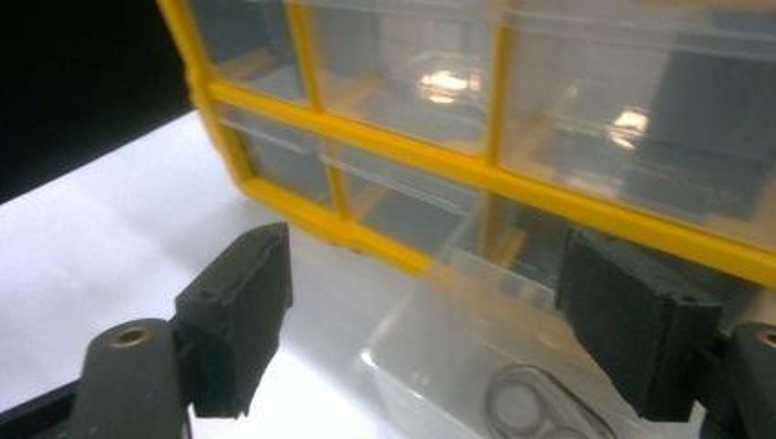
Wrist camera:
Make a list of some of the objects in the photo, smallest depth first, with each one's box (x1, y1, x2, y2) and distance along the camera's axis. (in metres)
clear plastic drawer: [500, 0, 776, 249], 0.138 m
clear plastic drawer: [300, 0, 494, 154], 0.197 m
yellow drawer organizer: [159, 0, 776, 287], 0.238 m
clear plastic drawer: [324, 145, 478, 256], 0.265 m
clear plastic drawer: [187, 0, 307, 102], 0.267 m
clear plastic drawer: [220, 106, 333, 209], 0.325 m

